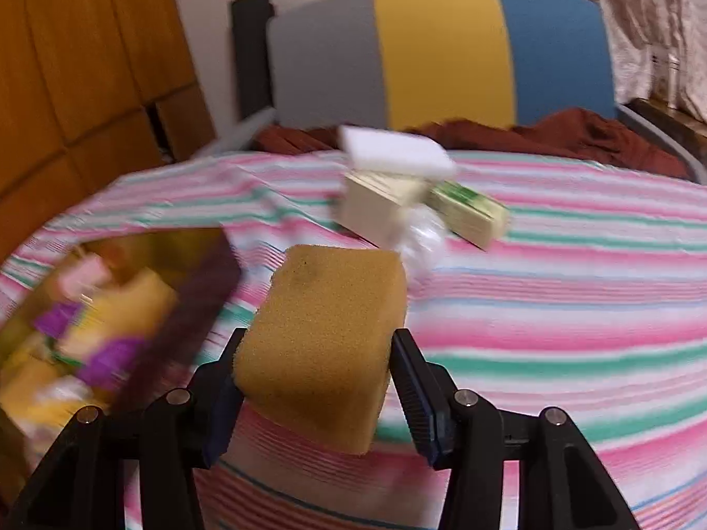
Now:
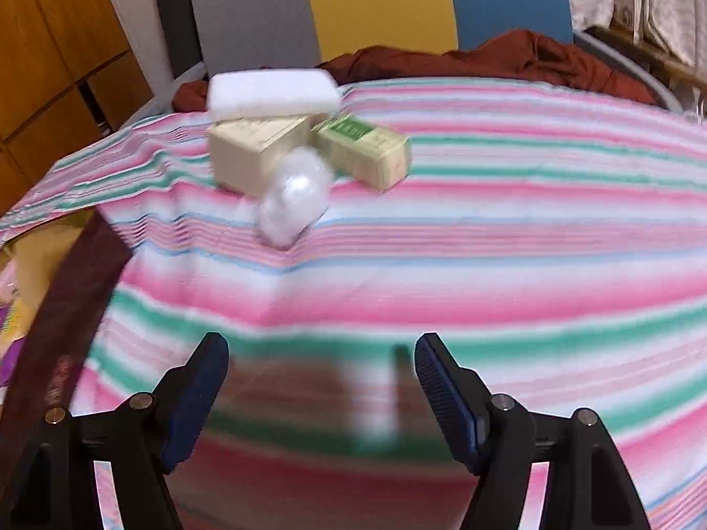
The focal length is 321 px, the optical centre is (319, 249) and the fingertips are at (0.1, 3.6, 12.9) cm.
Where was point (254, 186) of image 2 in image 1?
[378, 232]
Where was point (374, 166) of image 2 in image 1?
[482, 227]
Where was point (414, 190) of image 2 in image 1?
[509, 250]
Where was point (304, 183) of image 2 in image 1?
[432, 236]
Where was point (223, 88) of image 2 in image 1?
[355, 141]
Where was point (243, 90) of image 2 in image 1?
[373, 147]
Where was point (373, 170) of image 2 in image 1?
[481, 230]
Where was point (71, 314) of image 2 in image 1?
[180, 324]
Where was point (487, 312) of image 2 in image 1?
[569, 342]
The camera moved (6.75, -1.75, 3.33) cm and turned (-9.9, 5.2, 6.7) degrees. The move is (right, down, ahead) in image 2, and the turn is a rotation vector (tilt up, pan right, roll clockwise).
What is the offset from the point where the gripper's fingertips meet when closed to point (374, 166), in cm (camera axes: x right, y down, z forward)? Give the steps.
In image 1: (482, 227)
Lens distortion: too large to triangulate
Depth by eye ≈ 19.9 cm
Right of the camera ≈ 3.5 cm
Down from the camera ≈ -5.3 cm
Offset = (right, down, depth) − fingertips = (3.5, -5.3, 19.9) − (0.1, 3.6, 12.9) = (3.4, -8.9, 7.0) cm
Between the fingers? no
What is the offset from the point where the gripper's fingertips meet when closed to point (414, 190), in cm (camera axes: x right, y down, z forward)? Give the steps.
In image 1: (509, 250)
Lens distortion: too large to triangulate
Depth by eye ≈ 20.7 cm
Right of the camera ≈ 6.4 cm
Down from the camera ≈ -4.0 cm
Offset = (right, down, depth) − fingertips = (6.4, -4.0, 20.7) − (0.1, 3.6, 12.9) = (6.3, -7.6, 7.8) cm
Between the fingers? no
